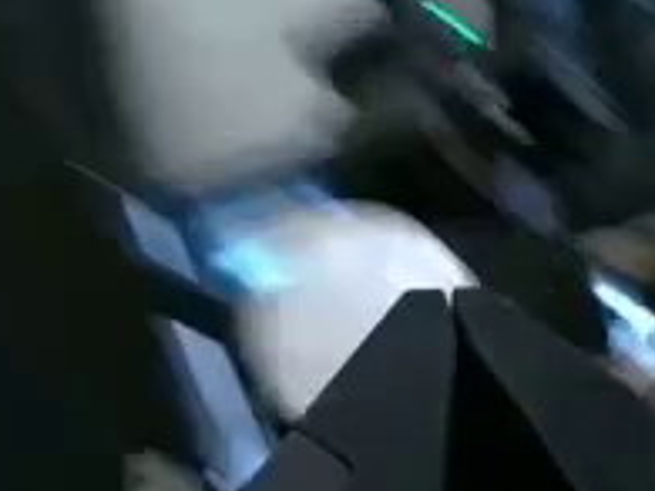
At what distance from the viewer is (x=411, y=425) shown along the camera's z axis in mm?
76

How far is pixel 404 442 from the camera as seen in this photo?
0.240ft

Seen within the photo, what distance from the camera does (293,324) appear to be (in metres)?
0.41

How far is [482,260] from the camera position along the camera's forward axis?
0.36 metres
